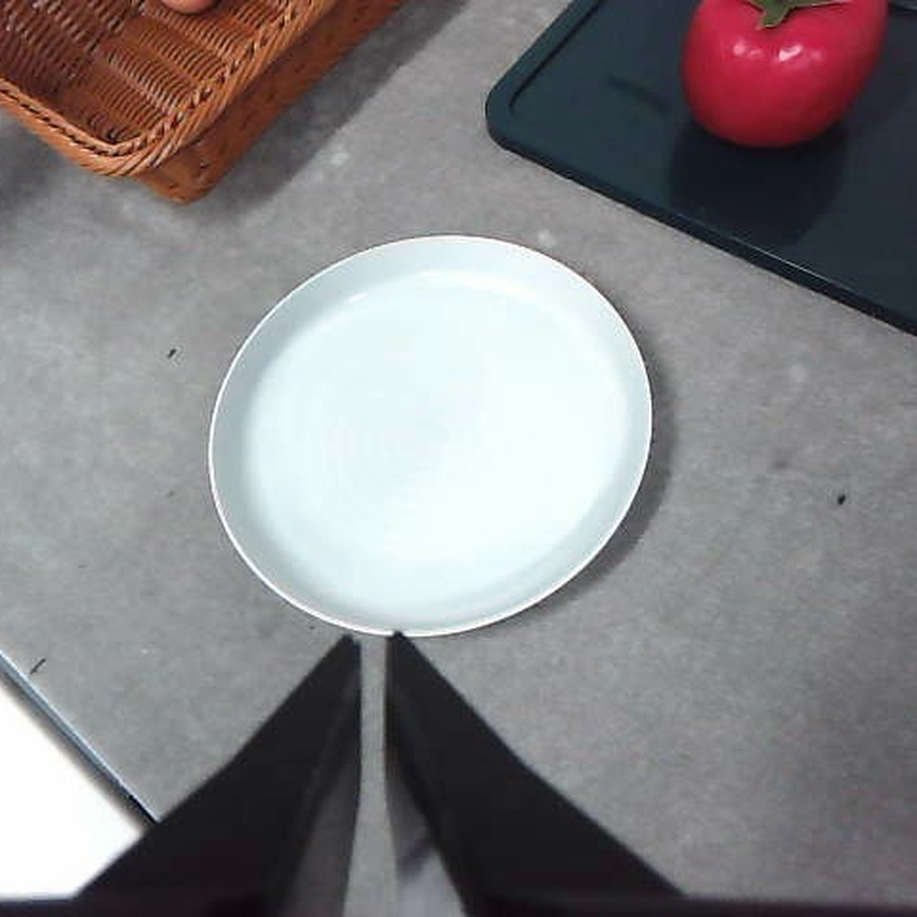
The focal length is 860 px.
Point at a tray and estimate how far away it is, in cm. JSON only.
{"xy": [889, 213], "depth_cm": 36.2}
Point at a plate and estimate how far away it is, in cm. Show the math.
Position in the image: (430, 430)
Edges: (209, 435), (650, 435)
Size in the image = 650 - 209 = 441 px
True size ≈ 18.5 cm
Depth = focal length * true size / size in the image = 860 * 18.5 / 441 = 36.1 cm
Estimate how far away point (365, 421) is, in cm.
38.2
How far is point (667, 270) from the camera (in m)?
0.382
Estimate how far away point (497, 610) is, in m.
0.325
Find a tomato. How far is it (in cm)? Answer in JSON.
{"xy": [784, 65], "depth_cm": 34.0}
